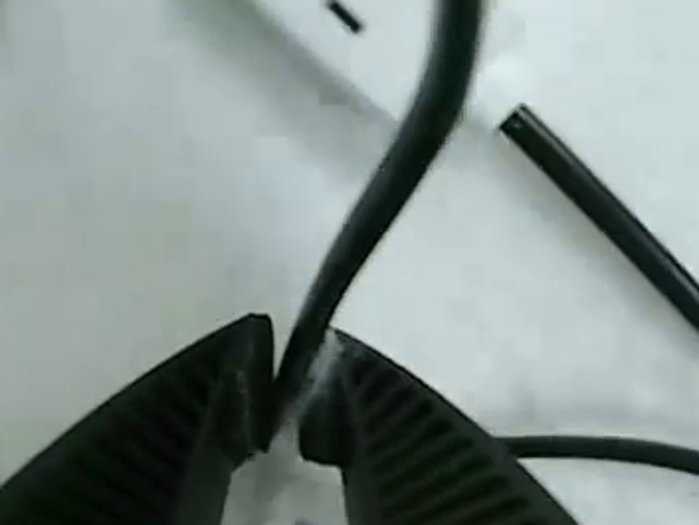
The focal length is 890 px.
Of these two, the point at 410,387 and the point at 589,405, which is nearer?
the point at 410,387

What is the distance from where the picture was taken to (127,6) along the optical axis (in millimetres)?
152

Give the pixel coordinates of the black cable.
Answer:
(422, 92)

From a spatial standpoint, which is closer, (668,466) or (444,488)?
(444,488)

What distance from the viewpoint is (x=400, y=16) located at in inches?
4.83

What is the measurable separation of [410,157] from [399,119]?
17 mm

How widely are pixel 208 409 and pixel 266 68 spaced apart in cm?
6.3

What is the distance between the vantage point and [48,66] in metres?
0.158

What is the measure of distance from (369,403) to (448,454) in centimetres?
1.6

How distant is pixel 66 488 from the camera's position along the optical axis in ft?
0.316

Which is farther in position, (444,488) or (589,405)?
(589,405)

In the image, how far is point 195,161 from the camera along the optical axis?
15.5 cm

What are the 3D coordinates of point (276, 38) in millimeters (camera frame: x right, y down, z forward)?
(-12, -37, 147)

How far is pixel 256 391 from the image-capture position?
12.7 cm

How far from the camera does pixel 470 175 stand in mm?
144

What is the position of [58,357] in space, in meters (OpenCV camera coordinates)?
(-0.055, 0.018, 0.168)

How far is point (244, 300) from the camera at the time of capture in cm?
15.7
